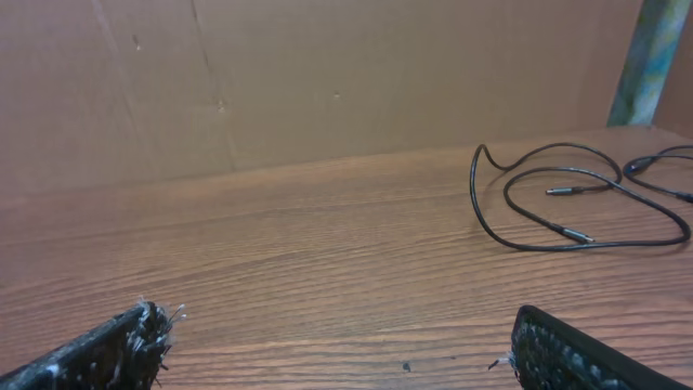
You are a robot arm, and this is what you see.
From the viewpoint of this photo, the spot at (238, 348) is 30 centimetres away.
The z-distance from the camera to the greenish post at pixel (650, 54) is 57 centimetres.
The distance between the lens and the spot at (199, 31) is 53 centimetres.
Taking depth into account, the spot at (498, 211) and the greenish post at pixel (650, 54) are 42 centimetres apart.
